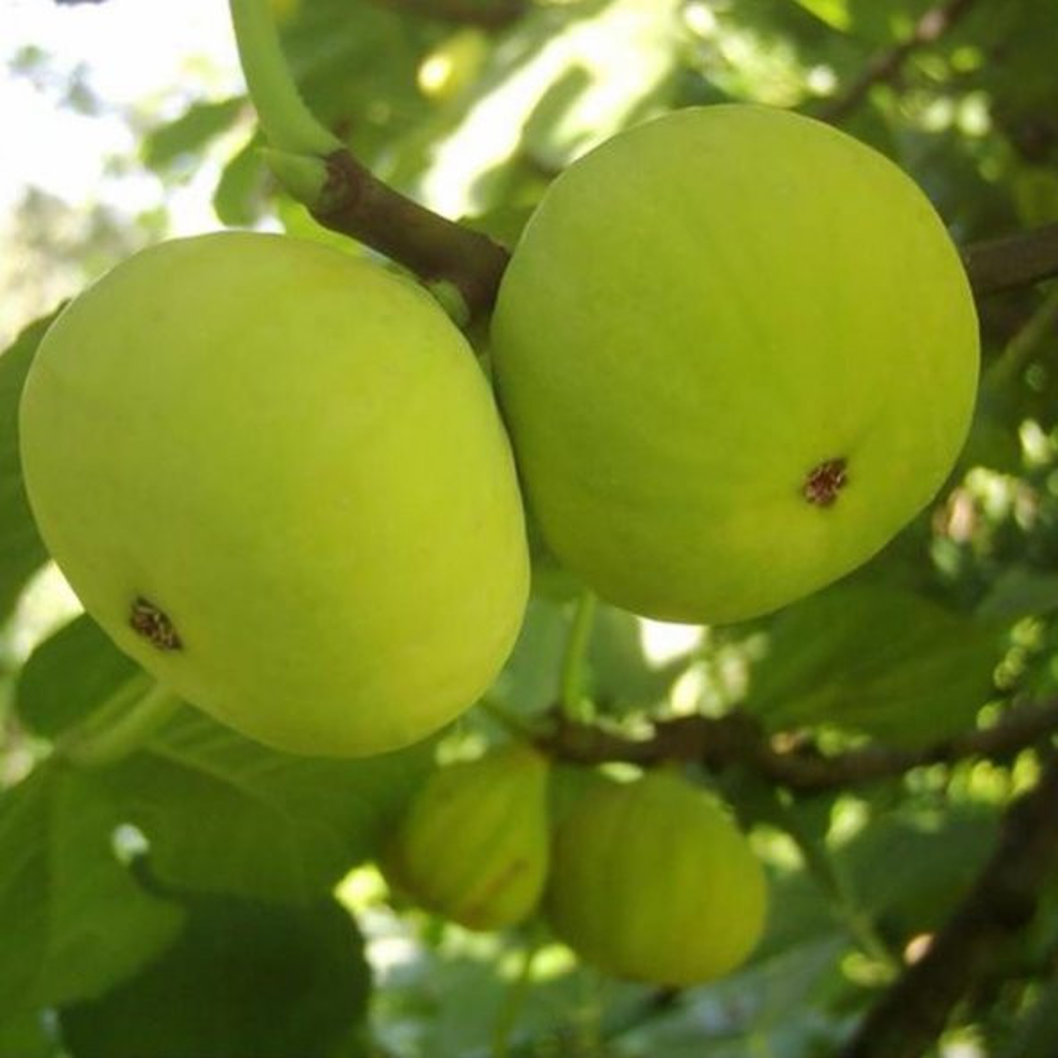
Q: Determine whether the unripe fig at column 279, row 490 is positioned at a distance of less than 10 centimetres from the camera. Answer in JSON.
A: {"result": false}
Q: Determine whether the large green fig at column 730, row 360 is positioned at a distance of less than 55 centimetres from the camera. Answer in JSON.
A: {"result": true}
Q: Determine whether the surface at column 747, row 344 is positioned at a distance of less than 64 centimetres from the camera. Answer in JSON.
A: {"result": true}
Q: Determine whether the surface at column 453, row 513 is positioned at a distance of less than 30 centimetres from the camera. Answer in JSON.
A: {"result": true}
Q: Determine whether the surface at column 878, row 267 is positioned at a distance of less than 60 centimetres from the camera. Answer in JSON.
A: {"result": true}
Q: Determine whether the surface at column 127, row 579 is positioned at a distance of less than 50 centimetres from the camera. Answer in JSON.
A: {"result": true}
